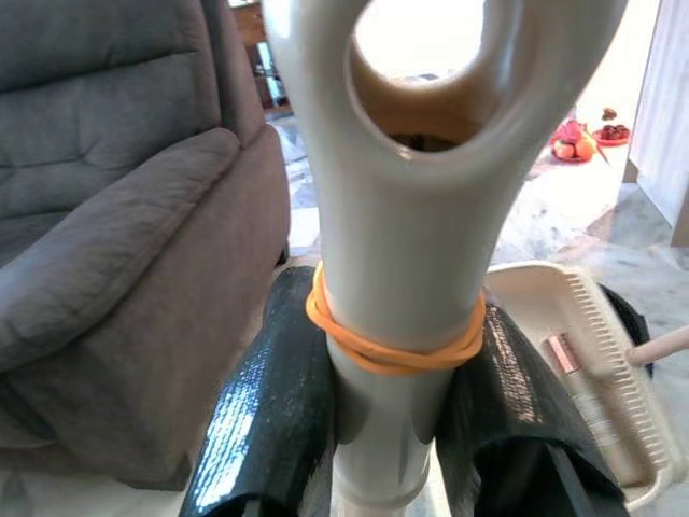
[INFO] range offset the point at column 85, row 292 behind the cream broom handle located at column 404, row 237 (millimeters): 547
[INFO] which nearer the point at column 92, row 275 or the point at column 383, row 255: point at column 383, row 255
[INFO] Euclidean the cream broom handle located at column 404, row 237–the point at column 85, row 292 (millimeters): 665
